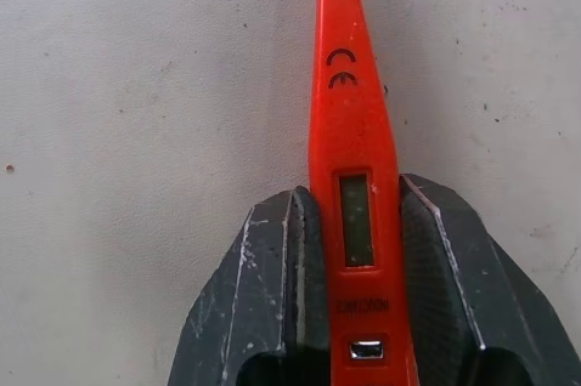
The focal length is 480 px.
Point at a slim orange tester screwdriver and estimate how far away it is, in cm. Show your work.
Location: (352, 179)
Edge pixels: (310, 181), (397, 174)
Size in pixels = sqrt((397 - 310)**2 + (181 - 174)**2) = 87 px
Actual size ~ 1.7 cm
Distance = focal length * actual size / size in pixels = 480 * 1.7 / 87 = 9.4 cm
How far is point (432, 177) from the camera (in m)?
0.098
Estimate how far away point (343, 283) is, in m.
0.091
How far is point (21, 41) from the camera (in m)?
0.109
